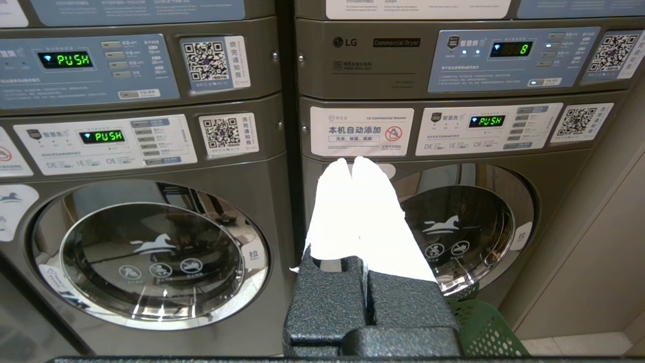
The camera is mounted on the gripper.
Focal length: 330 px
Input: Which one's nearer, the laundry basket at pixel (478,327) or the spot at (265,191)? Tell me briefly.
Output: The spot at (265,191) is closest.
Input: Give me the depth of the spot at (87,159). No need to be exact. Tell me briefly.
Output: Roughly 24 in from the viewpoint.
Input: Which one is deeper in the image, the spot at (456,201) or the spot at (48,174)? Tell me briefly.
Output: The spot at (456,201) is further.
